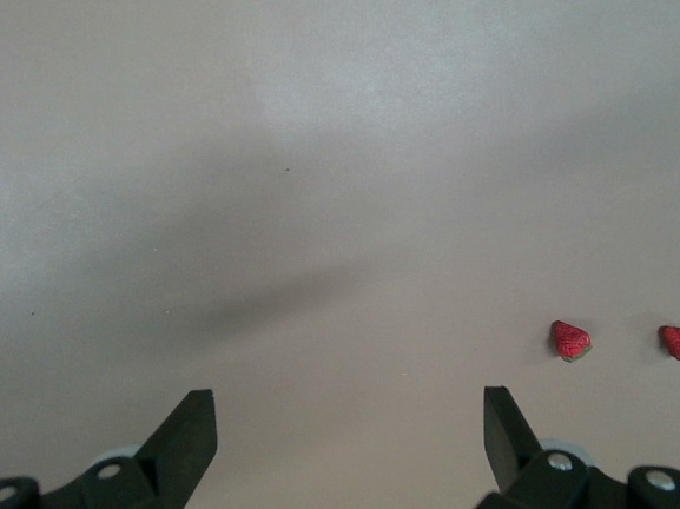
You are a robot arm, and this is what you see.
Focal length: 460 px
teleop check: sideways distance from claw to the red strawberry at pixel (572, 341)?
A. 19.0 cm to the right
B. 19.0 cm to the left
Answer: A. 19.0 cm to the right
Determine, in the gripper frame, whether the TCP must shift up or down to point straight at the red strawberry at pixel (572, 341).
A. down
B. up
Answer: A. down
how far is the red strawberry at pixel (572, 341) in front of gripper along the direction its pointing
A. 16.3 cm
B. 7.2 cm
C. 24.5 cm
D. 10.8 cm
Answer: C. 24.5 cm
